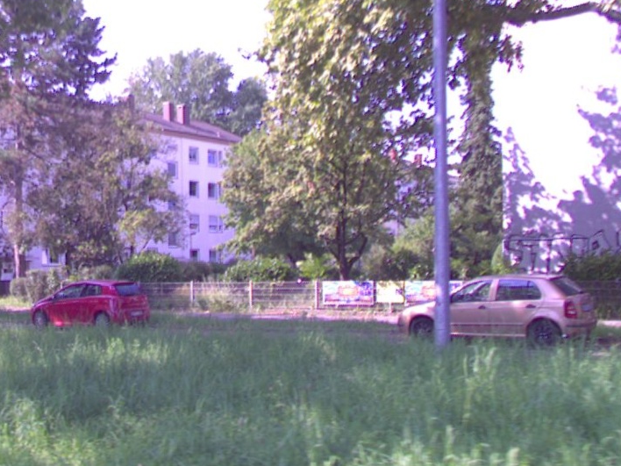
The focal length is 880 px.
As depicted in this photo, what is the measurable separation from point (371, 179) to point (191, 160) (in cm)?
4401

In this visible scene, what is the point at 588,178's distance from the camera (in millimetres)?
29913

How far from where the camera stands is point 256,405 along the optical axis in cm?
605

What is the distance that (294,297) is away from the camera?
99.2 ft

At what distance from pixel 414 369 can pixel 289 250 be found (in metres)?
38.7

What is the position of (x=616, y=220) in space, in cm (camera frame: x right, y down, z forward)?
(919, -32, 2943)

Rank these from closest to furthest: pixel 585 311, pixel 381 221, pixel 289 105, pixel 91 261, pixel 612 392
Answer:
pixel 612 392
pixel 585 311
pixel 289 105
pixel 381 221
pixel 91 261

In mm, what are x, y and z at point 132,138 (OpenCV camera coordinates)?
(-7511, -3910, 36377)

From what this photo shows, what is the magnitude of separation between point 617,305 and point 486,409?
1922cm

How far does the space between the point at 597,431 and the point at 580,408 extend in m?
0.46

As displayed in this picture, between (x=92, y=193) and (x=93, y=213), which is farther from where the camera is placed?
(x=93, y=213)

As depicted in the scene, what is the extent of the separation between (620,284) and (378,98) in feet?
28.7

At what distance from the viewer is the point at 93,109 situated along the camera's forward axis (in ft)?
138

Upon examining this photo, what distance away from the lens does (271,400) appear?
646cm

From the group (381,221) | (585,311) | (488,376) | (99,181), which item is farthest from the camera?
(99,181)

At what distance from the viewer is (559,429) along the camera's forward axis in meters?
5.36

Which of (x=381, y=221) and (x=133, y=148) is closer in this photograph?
(x=381, y=221)

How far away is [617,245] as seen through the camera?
96.4 feet

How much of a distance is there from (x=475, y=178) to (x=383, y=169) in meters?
25.1

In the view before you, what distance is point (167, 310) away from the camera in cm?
3148

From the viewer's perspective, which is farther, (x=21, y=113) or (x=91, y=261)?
(x=91, y=261)

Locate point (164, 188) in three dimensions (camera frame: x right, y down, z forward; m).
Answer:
(-6.31, -1.89, 37.31)

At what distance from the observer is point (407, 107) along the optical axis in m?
28.4
